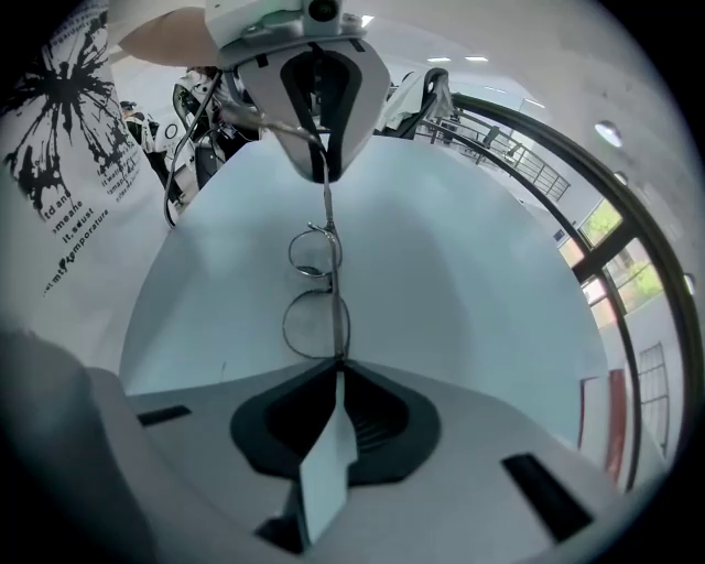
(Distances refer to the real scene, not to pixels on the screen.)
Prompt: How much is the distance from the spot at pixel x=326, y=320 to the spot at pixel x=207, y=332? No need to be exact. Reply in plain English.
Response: The distance is about 11 cm.

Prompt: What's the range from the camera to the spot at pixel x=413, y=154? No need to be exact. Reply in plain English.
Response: The depth is 39 cm.

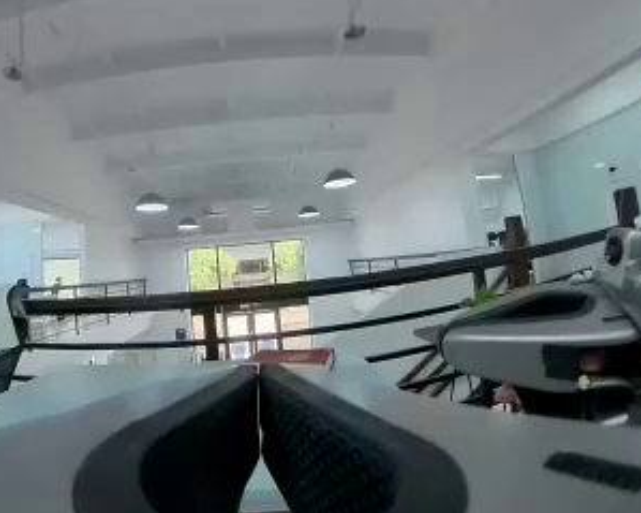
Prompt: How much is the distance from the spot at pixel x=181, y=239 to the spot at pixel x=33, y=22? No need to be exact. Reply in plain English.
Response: The distance is about 455 cm.

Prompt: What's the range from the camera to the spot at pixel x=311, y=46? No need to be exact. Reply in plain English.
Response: The depth is 380 cm.

